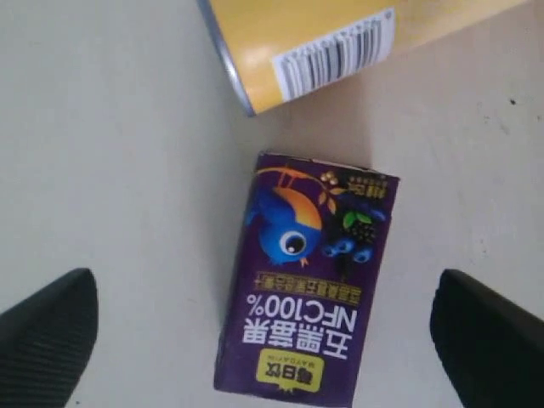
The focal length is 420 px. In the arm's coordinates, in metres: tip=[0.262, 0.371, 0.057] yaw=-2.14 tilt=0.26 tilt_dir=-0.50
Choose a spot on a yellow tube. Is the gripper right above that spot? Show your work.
Yellow tube: at (340, 43)
Spot straight below the gripper: (269, 273)
Error right in the image ~ 0.019 m
Error up in the image ~ 0.073 m
Image right, in the arm's axes = (cos(yaw), sin(yaw)) = (cos(-2.14), sin(-2.14)) = (-0.539, -0.842)
Image up, in the arm's axes = (-sin(yaw), cos(yaw)) = (0.842, -0.539)
Move = error right * image right + error up * image up = 0.019 * (-0.539, -0.842) + 0.073 * (0.842, -0.539) = (0.051, -0.055) m
Goal = tip + move = (0.262, 0.371) + (0.051, -0.055) = (0.313, 0.316) m
Distance to move = sqrt(0.051**2 + (-0.055)**2) = 0.075 m
Lined up (within 0.02 m)? 0.075 >= 0.02, so no
